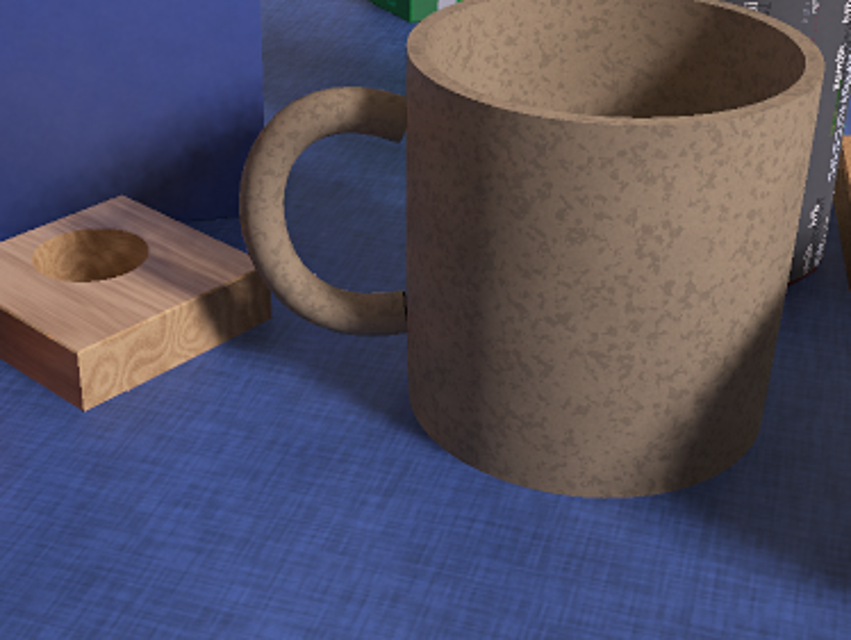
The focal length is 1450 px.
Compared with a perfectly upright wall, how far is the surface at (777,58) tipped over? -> 0°
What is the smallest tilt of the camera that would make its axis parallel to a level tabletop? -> 30°
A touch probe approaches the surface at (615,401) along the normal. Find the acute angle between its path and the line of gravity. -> 89°
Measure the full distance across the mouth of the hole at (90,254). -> 1.2 inches
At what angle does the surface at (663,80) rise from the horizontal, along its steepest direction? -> 89°
